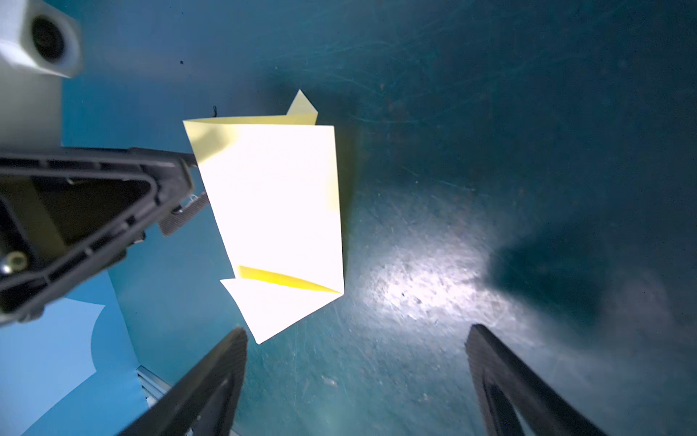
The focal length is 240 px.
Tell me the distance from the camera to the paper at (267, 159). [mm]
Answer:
The camera sees the paper at (267, 159) at a depth of 135 mm.
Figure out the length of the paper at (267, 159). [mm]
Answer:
The estimate for the length of the paper at (267, 159) is 134 mm.
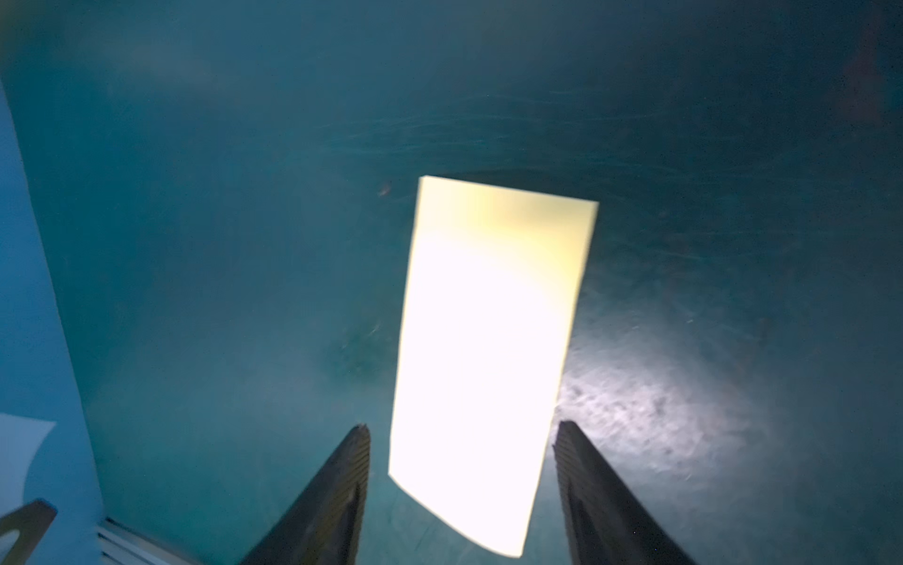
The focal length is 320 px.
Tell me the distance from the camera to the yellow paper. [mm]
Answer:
The camera sees the yellow paper at a depth of 167 mm.
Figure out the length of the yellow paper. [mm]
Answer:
The estimate for the length of the yellow paper is 202 mm.
